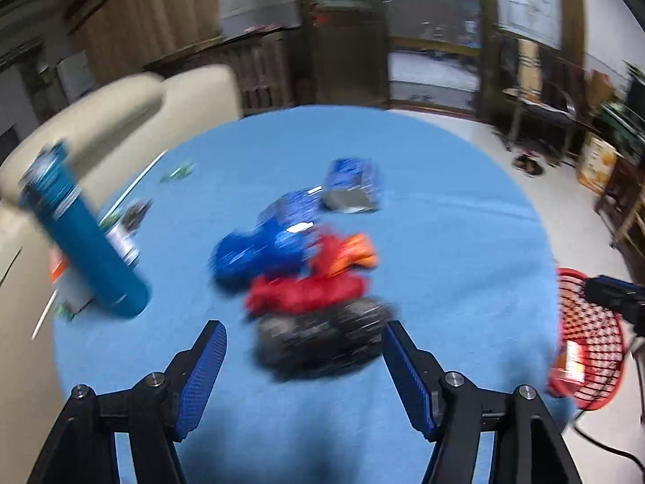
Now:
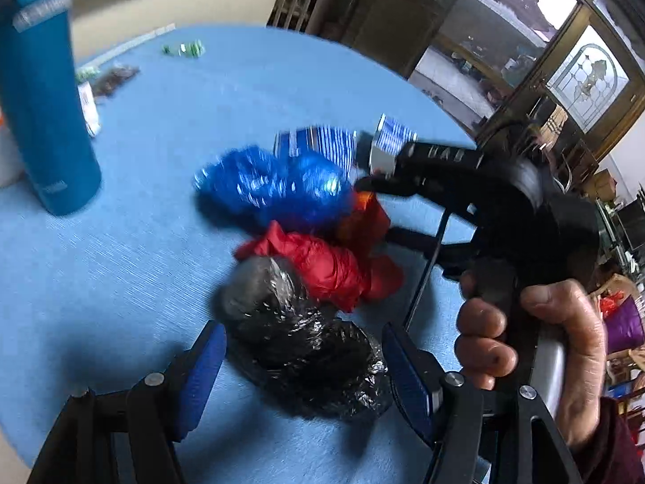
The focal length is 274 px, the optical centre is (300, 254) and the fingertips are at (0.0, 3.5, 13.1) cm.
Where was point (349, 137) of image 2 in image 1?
[314, 191]
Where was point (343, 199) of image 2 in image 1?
[302, 243]
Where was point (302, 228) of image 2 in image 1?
[280, 274]
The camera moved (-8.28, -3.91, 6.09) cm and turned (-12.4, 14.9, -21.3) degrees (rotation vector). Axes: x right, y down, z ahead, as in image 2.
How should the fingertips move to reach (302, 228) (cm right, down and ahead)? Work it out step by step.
Match in image 1: (280, 274)
Lens distortion: small
Without the rotation = (280, 274) rotated by (12.4, -14.9, 21.3) degrees = (211, 192)
Shift in x = 211 - 302 = -91 px
Pixels from centre = 211 - 300 = -89 px
Depth = (focal length * move right - pixels from centre * move ahead) / shift = (274 * (-8.28) - (-89) * 6.09) / (-91) = (-2268.72 - (-542.01)) / (-91) = -1726.71 / (-91) = 19.0 cm
Right of the camera = (x - centre x) * depth / focal length = (302 - 300) * 19.0 / 274 = 0.1 cm
Down from the camera = (y - centre y) * depth / focal length = (228 - 254) * 19.0 / 274 = -1.8 cm
From the fingertips = (right, down, depth) - fingertips = (0.1, -1.8, 19.0) - (0.0, 3.5, 13.1) = (0.1, -5.3, 5.9) cm
Between the fingers? no
